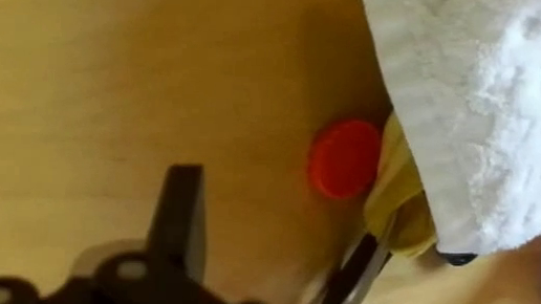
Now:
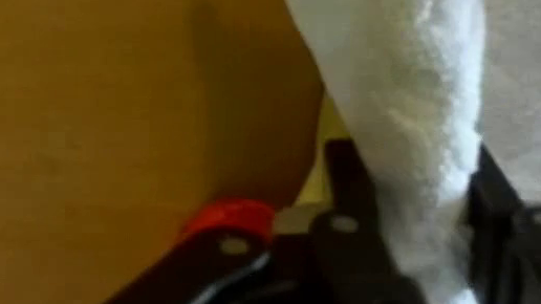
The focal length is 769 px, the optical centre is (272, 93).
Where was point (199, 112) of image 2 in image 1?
[320, 67]
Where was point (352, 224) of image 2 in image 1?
on the gripper
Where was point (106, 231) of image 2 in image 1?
[266, 144]
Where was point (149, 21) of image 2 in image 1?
[288, 15]
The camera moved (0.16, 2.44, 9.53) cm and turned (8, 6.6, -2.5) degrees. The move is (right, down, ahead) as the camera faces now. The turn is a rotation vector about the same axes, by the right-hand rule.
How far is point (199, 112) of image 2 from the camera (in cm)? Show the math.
In image 1: (320, 67)
Lens distortion: small
Without the rotation = (320, 67) rotated by (-8, -6.6, 2.5) degrees = (230, 175)
Disparity in y = 175 - 112 = 63 px
Pixels from centre = 175 - 93 = 82 px
Depth = (focal length * move down - pixels from centre * move ahead) / disparity = (769 * 2.44 - 82 * 9.53) / 63 = (1876.36 - 781.46) / 63 = 1094.9 / 63 = 17.4 cm
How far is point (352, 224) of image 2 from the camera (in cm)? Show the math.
In image 1: it moves with the camera, so can't triangulate
Depth by eye: about 12.6 cm
